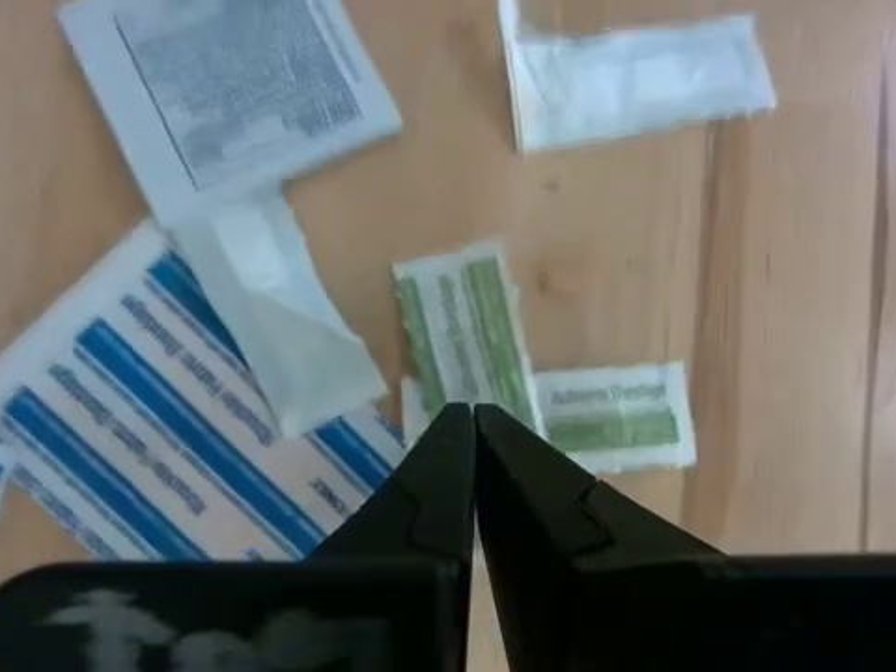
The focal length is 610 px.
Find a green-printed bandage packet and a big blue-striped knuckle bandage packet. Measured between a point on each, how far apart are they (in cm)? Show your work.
Green-printed bandage packet: pixel (458, 292), depth ≈ 12.4 cm
Big blue-striped knuckle bandage packet: pixel (159, 465), depth ≈ 11.3 cm
Difference across the image ≈ 6.5 cm
Depth difference = 12.4 - 11.3 = 1.1 cm
Straight-line distance = sqrt(difference across the image^2 + depth difference^2) = sqrt(6.5^2 + 1.1^2) = 6.6 cm
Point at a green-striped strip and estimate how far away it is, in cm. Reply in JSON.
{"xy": [641, 430], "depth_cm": 12.8}
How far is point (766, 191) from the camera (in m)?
0.14
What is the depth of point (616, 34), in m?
0.13
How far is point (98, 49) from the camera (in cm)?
11.4
